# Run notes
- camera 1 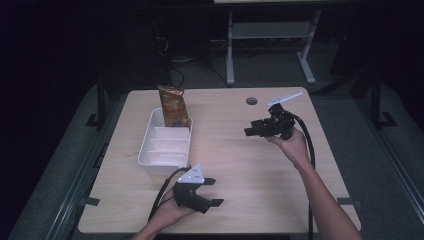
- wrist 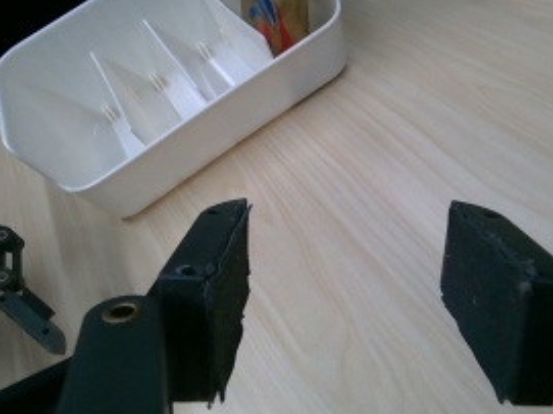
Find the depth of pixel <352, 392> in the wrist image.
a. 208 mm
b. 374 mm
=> a
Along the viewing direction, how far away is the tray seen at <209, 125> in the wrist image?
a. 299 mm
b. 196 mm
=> a
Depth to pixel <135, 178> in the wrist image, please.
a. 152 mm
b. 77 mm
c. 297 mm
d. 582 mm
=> c
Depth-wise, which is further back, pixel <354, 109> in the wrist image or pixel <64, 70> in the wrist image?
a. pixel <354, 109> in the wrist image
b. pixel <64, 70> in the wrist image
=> b
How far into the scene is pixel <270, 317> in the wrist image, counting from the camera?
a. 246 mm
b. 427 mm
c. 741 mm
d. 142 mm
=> a
